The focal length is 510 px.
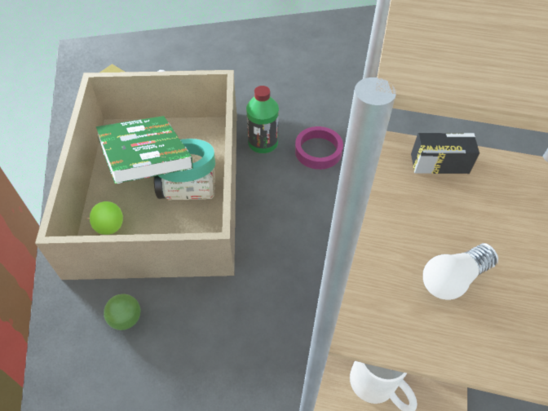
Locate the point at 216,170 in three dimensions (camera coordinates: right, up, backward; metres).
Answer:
(-0.116, 0.071, -1.019)

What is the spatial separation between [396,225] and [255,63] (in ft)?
2.54

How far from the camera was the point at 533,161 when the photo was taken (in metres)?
0.61

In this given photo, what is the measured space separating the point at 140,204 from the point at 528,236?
0.68 m

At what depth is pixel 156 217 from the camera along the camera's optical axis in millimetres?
950

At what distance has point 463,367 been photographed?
46.7 cm

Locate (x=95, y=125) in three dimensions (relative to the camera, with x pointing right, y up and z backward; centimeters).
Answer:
(-36.8, 16.5, -103.8)

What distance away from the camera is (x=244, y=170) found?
3.355 ft

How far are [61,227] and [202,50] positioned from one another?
604 mm

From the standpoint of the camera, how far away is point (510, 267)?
1.733 ft

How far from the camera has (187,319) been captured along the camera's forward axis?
2.740 ft

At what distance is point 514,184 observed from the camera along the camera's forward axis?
0.59 meters

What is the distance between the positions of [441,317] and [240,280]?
44.2 cm

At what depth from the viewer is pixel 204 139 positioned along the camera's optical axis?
1.07 metres

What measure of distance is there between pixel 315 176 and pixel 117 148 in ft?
1.25

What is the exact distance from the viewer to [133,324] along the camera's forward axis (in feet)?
2.64

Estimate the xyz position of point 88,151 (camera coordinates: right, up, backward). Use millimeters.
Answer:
(-365, 107, -995)

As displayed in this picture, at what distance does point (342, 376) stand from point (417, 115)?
60.7cm
